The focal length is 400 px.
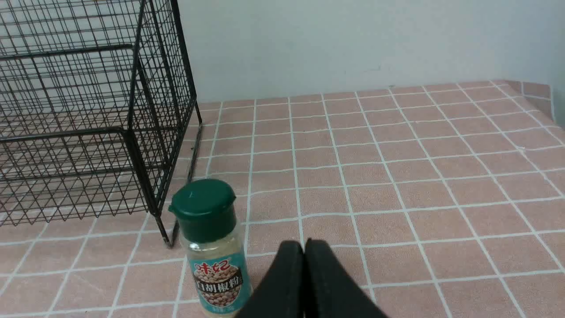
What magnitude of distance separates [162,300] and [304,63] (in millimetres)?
382

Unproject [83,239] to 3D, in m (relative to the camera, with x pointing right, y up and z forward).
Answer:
(-0.194, -0.069, 0.376)

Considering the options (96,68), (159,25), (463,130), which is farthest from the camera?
(96,68)

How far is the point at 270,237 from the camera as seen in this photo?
1.197 ft

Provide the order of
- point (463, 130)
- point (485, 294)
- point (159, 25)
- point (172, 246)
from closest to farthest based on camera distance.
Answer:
point (485, 294), point (172, 246), point (159, 25), point (463, 130)

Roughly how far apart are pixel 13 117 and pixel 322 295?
26.29 inches

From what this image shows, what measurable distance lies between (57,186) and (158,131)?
0.514 ft

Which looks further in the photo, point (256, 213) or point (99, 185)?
point (99, 185)

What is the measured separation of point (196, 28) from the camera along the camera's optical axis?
0.537m

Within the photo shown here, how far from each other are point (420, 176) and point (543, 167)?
0.423 feet

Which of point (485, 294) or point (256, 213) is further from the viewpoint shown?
point (256, 213)

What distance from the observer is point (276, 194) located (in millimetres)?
417

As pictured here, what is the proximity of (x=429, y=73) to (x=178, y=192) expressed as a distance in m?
0.465

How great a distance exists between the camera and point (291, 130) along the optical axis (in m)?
0.527

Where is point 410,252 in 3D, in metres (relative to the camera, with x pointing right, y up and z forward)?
(0.101, -0.073, 0.339)

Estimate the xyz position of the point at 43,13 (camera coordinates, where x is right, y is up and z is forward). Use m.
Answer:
(-0.319, 0.197, 0.517)

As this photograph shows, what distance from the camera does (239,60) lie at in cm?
56.8

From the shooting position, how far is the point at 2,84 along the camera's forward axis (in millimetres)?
568

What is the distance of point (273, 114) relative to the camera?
1.858 feet

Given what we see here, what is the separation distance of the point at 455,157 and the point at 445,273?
6.88 inches

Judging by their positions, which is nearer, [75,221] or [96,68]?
[75,221]

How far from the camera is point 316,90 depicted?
60.2 centimetres

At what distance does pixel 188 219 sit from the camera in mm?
237
